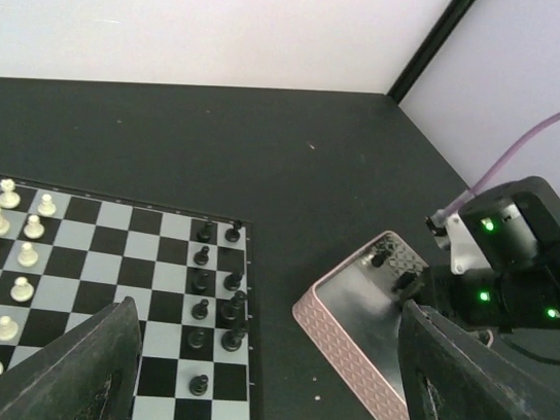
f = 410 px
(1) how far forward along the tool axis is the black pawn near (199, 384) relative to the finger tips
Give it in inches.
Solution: ~6.2 in
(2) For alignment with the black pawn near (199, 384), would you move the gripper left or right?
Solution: left
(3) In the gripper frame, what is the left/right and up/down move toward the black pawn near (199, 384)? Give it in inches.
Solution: 2.4 in left, 8.8 in down
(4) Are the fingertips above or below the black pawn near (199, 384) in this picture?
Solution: above
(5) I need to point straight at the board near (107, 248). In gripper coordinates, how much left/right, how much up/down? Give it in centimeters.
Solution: 16.2 cm left, 15.4 cm down
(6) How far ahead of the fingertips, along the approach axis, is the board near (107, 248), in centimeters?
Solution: ~25.6 cm
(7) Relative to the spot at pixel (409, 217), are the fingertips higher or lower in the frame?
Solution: lower
